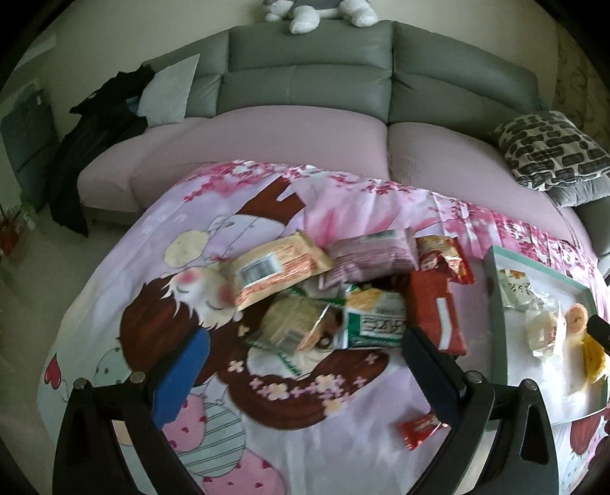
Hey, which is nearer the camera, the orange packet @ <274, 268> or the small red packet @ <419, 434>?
the small red packet
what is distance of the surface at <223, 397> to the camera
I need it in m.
0.17 m
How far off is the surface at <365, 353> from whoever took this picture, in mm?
195 mm
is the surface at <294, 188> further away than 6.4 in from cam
yes
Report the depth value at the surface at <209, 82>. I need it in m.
0.83 m
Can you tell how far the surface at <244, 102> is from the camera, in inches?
33 in
